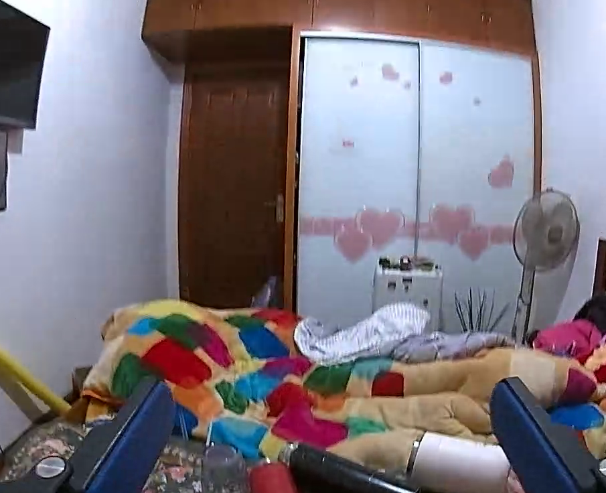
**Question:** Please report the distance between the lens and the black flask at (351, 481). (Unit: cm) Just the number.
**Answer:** 47.1

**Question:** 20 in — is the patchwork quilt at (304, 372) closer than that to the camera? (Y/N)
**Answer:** N

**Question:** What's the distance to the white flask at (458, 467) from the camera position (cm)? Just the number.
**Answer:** 46.5

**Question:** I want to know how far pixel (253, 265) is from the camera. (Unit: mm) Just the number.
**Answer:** 3056

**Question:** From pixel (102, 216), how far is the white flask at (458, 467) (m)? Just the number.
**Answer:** 2.146

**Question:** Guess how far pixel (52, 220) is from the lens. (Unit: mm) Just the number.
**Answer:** 1620

